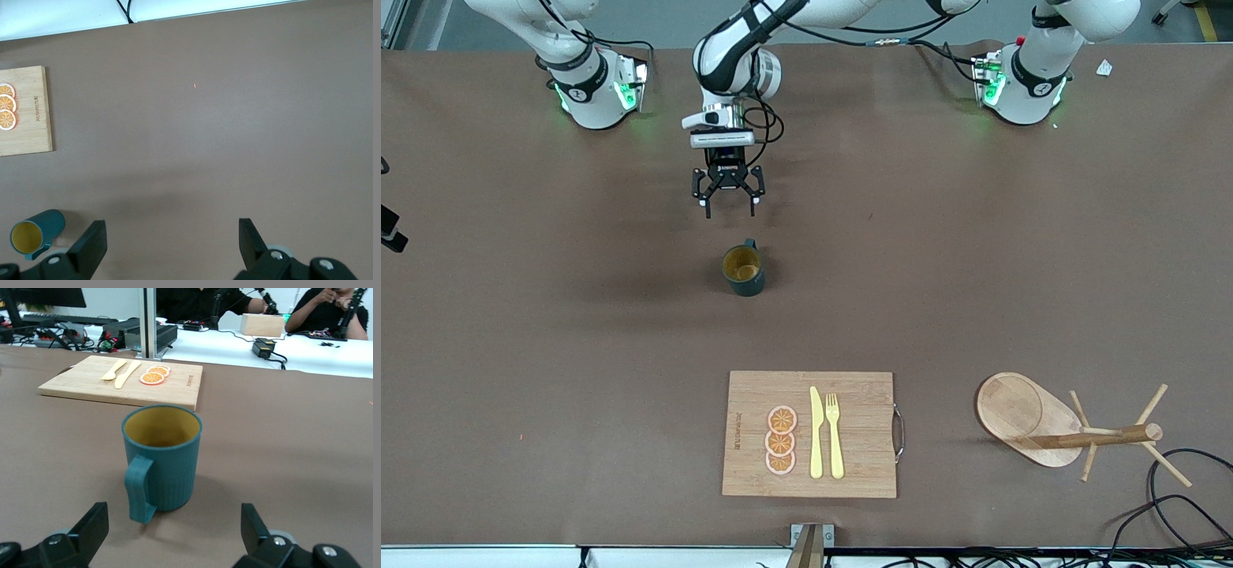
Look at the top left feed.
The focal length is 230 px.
distance camera to the cup seen at (35, 236) (inches):
22.5
distance from camera to the point at (169, 229) (inches):
24.1
the point at (118, 112) camera distance (inches):
24.4
the point at (17, 69) ↔ the point at (230, 241) distance (inches):
29.5
